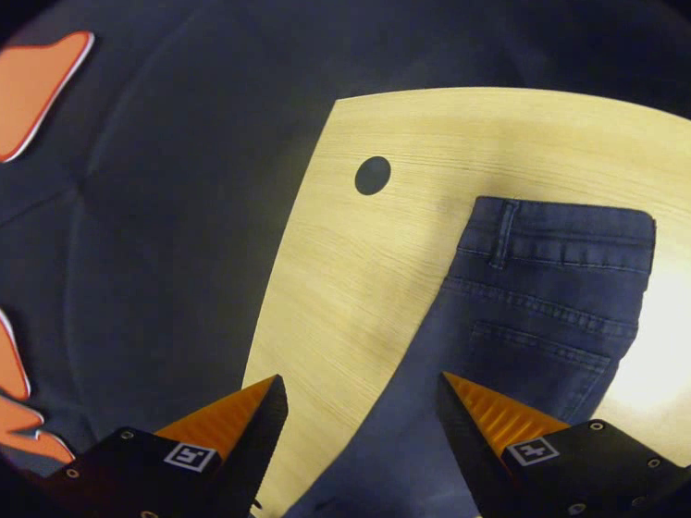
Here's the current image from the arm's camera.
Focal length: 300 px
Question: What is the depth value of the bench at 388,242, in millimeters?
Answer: around 325 mm

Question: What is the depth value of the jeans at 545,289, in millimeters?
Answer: around 200 mm

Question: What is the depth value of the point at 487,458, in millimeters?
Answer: around 70 mm

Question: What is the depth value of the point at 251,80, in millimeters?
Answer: around 295 mm

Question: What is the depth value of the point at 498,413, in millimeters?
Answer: around 94 mm

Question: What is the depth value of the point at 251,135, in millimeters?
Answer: around 335 mm

